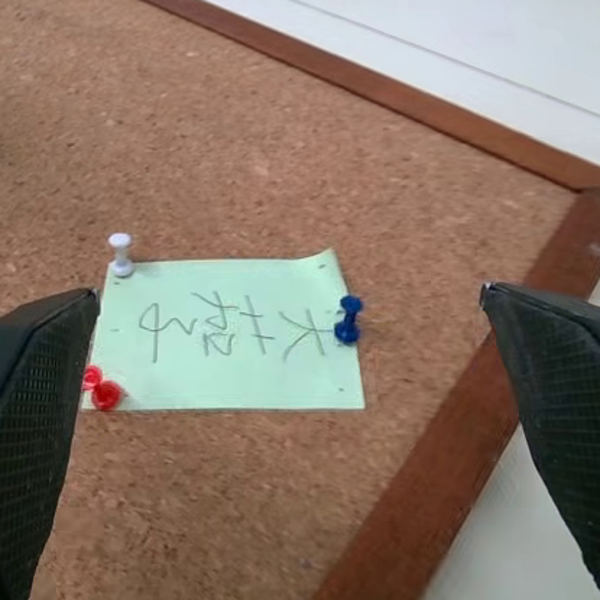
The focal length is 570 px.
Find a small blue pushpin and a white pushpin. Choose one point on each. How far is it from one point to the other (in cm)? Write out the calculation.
Small blue pushpin: at (346, 328), depth ≈ 16.1 cm
White pushpin: at (120, 266), depth ≈ 17.8 cm
Gap in the image plane ≈ 6.9 cm
Depth gap = 17.8 − 16.1 = 1.7 cm
Total distance = √(gap in the image plane² + depth gap²) = √(6.9² + 1.7²) = 7.1 cm
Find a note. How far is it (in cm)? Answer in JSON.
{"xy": [194, 333], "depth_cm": 16.5}
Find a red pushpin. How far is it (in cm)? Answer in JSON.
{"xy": [107, 393], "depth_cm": 15.0}
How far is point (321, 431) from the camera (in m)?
0.146
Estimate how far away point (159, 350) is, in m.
0.162
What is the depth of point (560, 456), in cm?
7.8
